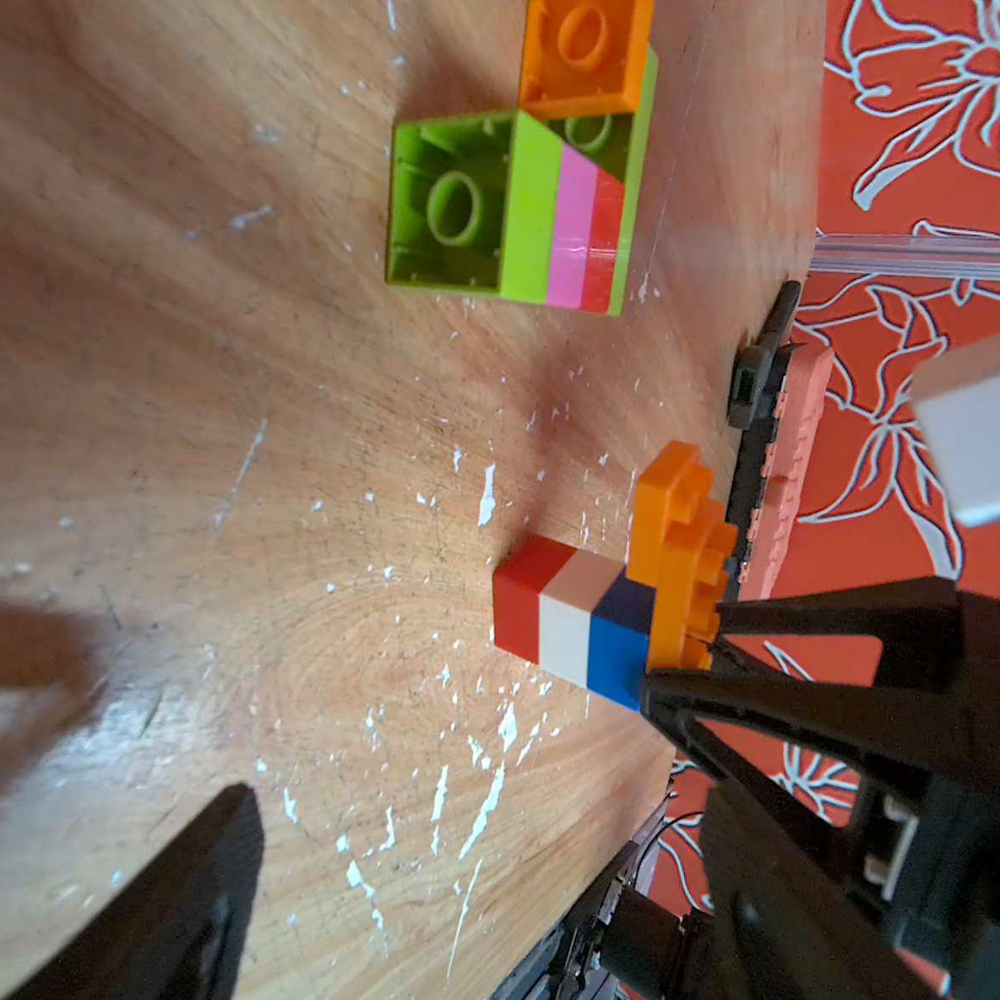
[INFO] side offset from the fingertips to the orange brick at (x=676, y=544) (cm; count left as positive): -5.5
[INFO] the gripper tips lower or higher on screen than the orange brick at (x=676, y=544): lower
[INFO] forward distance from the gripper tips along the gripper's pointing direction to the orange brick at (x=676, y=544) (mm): 73
